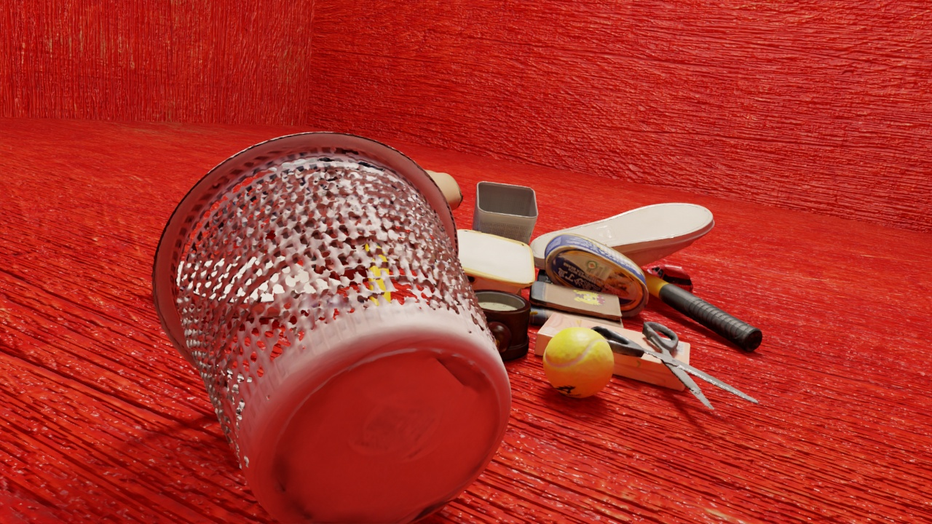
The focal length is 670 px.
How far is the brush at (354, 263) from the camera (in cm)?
87.3
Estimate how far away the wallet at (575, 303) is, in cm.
83.3
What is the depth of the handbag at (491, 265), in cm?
86.7
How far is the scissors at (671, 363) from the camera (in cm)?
66.1
